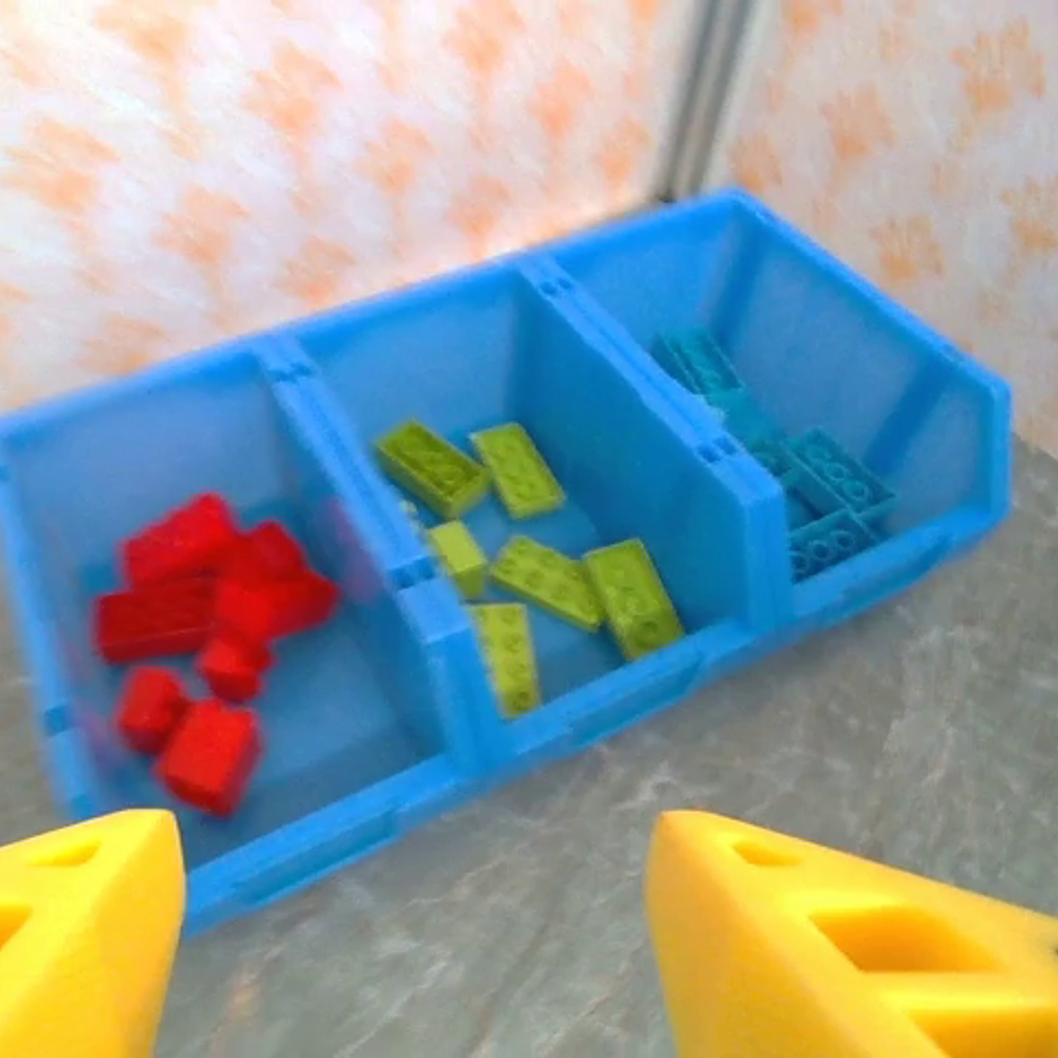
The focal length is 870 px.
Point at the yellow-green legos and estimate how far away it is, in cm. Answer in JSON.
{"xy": [545, 578], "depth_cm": 46.5}
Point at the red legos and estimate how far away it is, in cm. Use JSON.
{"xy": [203, 629], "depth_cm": 43.9}
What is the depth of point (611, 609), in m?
0.442
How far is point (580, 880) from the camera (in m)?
0.385
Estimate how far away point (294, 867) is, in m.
0.347
